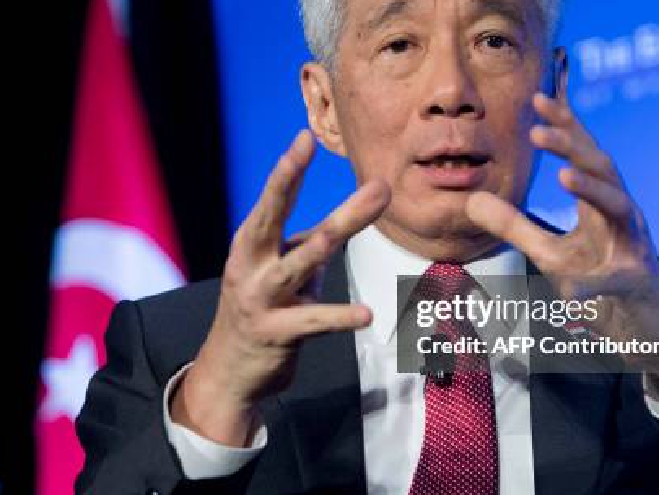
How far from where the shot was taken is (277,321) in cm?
235

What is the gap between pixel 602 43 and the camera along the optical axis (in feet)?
15.9

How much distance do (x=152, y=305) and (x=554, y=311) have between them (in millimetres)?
597

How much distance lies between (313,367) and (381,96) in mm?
387

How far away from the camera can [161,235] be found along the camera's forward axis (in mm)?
6036

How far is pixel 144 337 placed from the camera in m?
3.18

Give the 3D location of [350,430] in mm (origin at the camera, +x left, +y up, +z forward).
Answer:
(-25, -217, 2938)

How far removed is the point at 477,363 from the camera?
2.95 metres

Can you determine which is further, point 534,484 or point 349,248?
point 349,248

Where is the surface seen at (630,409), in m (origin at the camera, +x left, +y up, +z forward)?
(-0.36, -0.19, 2.95)

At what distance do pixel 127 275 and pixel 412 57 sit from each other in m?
2.84

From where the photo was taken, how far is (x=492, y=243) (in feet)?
10.7

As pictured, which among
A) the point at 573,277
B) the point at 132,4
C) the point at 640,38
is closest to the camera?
the point at 573,277

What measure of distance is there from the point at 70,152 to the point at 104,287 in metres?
0.56

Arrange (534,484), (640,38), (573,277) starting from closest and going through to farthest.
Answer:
(573,277)
(534,484)
(640,38)

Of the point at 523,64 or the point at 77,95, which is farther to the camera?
the point at 77,95

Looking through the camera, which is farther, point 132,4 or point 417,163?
point 132,4

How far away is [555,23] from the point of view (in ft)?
11.2

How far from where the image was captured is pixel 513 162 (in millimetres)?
3069

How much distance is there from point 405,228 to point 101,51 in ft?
10.7

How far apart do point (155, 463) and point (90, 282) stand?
3.41 m

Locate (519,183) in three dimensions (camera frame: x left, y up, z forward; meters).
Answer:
(-0.24, 0.08, 3.10)

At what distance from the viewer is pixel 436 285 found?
308 cm
